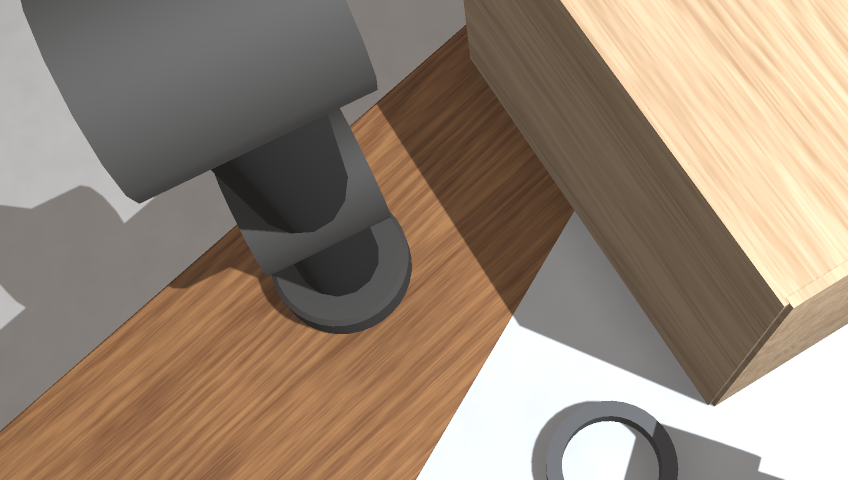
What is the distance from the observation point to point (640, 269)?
89.9 centimetres

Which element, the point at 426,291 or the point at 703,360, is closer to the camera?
the point at 703,360

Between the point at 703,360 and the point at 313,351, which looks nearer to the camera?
the point at 703,360

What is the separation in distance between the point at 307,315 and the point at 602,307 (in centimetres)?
24.0

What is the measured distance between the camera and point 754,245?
0.66 metres

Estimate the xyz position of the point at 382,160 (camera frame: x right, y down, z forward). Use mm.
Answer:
(-36, -69, 1028)

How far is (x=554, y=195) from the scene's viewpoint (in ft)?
3.29

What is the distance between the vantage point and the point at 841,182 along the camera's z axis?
2.185 feet

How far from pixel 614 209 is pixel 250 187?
1.241ft

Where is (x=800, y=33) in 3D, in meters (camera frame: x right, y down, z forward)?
(0.221, -0.121, 0.696)

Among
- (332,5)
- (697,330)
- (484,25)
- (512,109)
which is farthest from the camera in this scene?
(512,109)

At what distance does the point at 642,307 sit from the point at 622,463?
12.7 cm

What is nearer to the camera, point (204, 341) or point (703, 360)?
point (703, 360)

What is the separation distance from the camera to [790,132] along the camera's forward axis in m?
0.68

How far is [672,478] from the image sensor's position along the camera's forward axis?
0.90m

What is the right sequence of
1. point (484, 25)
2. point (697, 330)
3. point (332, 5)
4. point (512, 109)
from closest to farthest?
point (332, 5), point (697, 330), point (484, 25), point (512, 109)

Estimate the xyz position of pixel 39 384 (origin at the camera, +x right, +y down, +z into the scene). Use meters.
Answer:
(-0.532, 0.200, 1.639)

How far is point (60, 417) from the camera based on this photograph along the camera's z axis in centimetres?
98.3

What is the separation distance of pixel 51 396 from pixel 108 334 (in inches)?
26.57

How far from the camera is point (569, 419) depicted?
92.0 centimetres

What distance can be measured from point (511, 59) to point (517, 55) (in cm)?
2.4

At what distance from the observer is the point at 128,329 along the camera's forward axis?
1.00 metres

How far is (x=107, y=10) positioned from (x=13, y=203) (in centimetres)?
144.1
